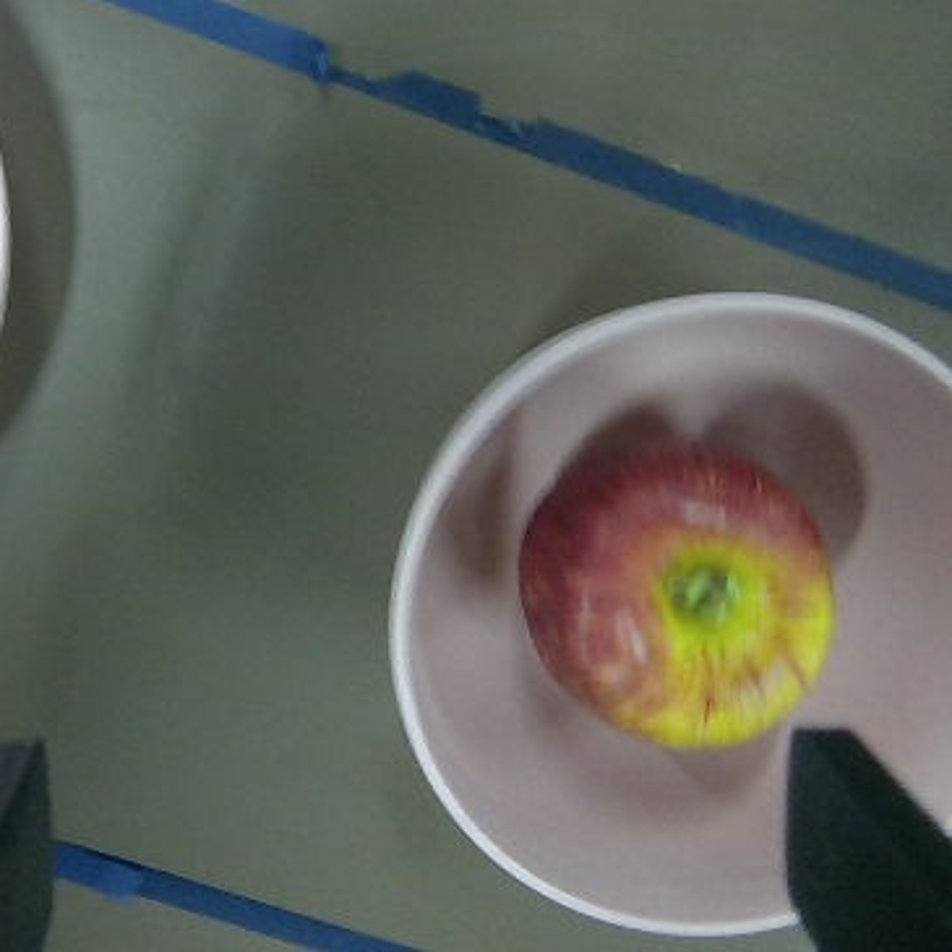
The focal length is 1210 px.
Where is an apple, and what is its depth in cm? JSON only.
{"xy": [669, 562], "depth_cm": 26.9}
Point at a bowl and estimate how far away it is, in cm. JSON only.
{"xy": [648, 835], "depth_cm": 30.7}
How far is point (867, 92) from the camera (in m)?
0.316
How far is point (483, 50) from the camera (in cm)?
31.2
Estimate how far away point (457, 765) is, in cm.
28.8
